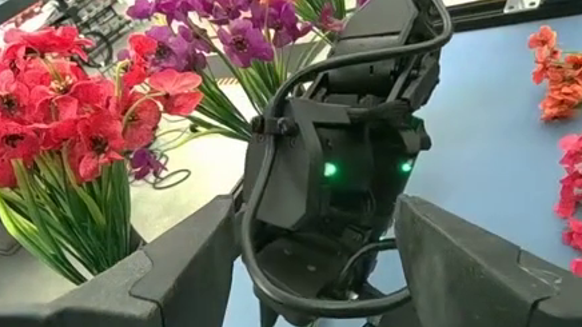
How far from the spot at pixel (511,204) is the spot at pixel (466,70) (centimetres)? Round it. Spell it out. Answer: twenty-eight centimetres
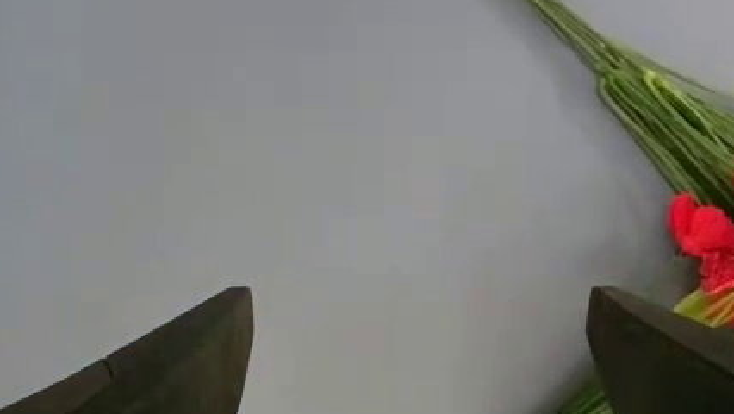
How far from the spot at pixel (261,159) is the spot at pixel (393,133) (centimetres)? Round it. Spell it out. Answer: six centimetres
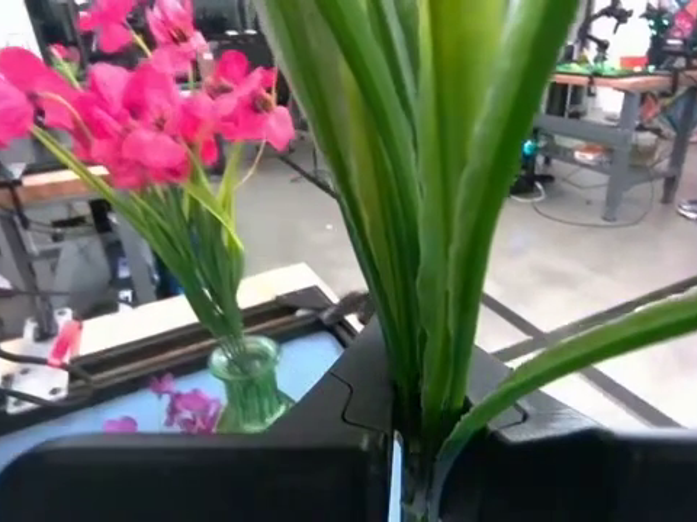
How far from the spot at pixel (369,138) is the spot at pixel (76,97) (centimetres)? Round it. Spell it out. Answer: seventeen centimetres
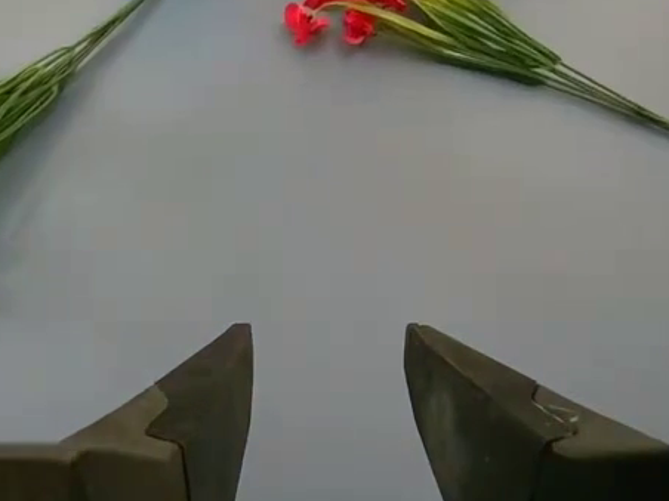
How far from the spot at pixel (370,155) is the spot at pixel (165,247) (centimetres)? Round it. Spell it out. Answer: fourteen centimetres
